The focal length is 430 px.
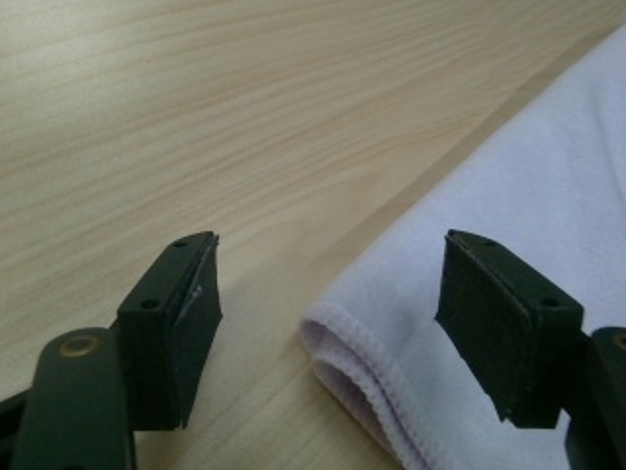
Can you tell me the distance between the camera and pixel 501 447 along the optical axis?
106 mm

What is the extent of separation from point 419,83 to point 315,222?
106 millimetres

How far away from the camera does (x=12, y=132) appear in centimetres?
13.1

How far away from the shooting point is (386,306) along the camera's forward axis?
10.6cm

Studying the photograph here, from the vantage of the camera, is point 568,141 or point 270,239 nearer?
point 270,239

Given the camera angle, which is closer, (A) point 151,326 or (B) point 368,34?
(A) point 151,326

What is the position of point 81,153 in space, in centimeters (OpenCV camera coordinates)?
(-7.6, -2.7, 13.5)

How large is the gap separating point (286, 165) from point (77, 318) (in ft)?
0.286

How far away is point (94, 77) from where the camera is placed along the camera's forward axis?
15.2 cm

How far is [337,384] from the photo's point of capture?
11.8cm

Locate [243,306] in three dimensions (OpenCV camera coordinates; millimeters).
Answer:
(-21, 22, 127)

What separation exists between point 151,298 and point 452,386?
0.079 meters

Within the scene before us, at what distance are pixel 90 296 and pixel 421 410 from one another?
0.091 meters

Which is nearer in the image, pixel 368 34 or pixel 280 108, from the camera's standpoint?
pixel 280 108

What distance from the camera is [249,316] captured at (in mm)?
126

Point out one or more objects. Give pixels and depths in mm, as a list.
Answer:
- towel (562, 194): 176 mm

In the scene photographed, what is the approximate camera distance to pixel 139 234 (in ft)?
0.420

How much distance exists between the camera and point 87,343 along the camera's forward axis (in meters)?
0.063
